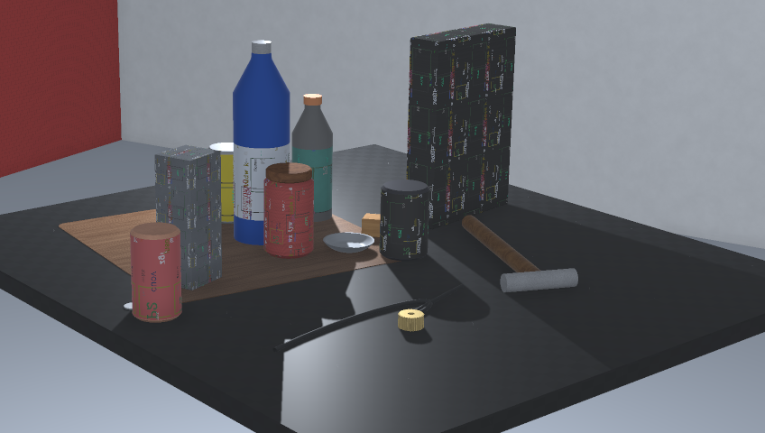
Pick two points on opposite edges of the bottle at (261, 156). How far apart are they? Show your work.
Real size ≈ 31.5 cm
Opposite edges: (261, 41), (261, 244)
Size in pixels = 244 - 41 = 203 px
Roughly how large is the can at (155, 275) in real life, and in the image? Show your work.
Real size ≈ 13.3 cm
Opposite edges: (154, 222), (157, 322)
Size in pixels = √((157 - 154)² + (322 - 222)²) = 100 px
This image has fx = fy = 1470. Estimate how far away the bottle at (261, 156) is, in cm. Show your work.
Depth = focal length · real size / size in pixels = 1470 · 31.5 / 203 = 228.1 cm
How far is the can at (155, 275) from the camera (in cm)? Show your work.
Depth = focal length · real size / size in pixels = 1470 · 13.3 / 100 = 195.5 cm
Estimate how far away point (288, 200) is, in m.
2.19
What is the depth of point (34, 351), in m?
4.27
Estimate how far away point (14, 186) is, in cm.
595.2
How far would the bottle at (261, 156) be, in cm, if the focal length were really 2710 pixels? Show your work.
Depth = focal length · real size / size in pixels = 2710 · 31.5 / 203 = 420.5 cm
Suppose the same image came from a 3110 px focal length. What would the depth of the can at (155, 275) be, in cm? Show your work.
Depth = focal length · real size / size in pixels = 3110 · 13.3 / 100 = 413.6 cm
